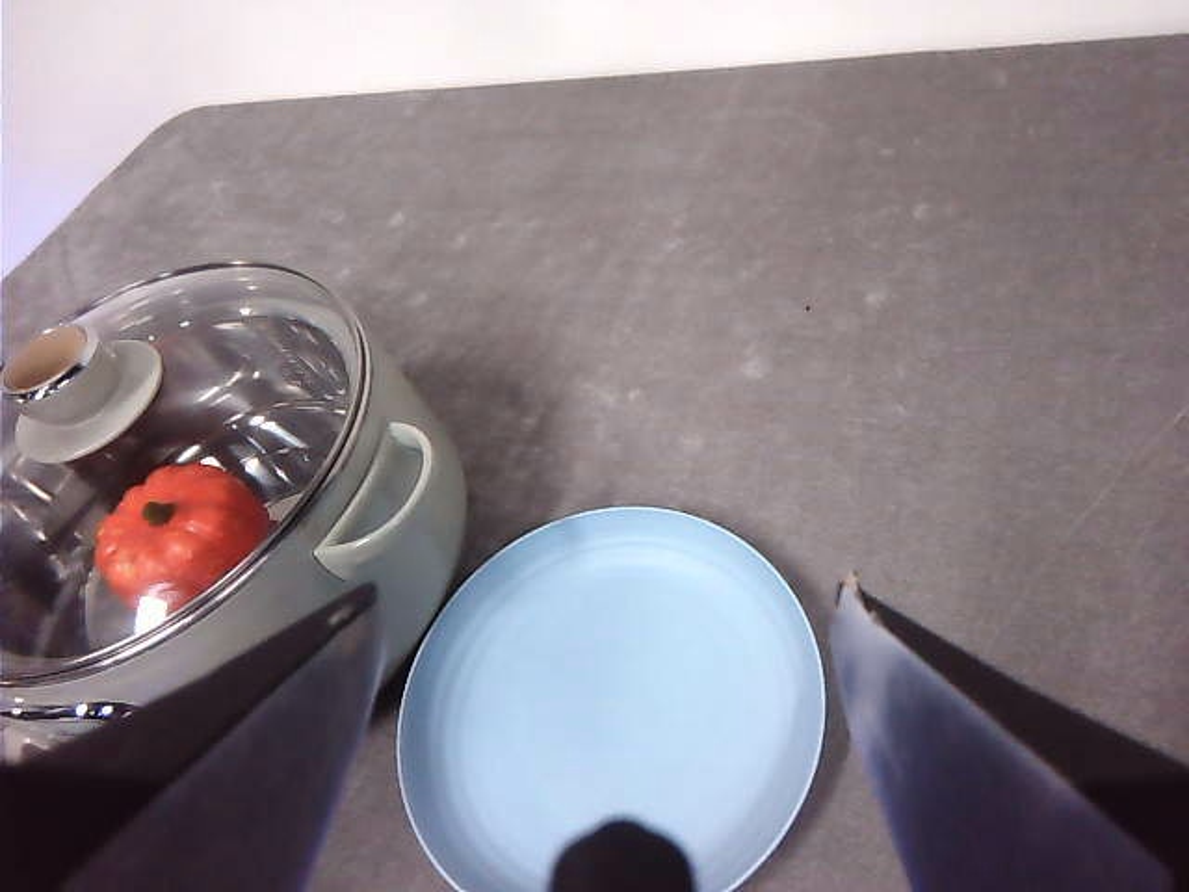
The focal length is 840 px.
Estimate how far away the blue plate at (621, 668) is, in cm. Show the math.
True size ≈ 19.8 cm
Edges: (404, 699), (823, 699)
Apparent size = 823 - 404 = 419 px
Distance = focal length × true size / apparent size = 840 × 19.8 / 419 = 39.7 cm
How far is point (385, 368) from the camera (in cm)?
40.8
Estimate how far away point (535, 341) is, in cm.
57.7
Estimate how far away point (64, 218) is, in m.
0.892
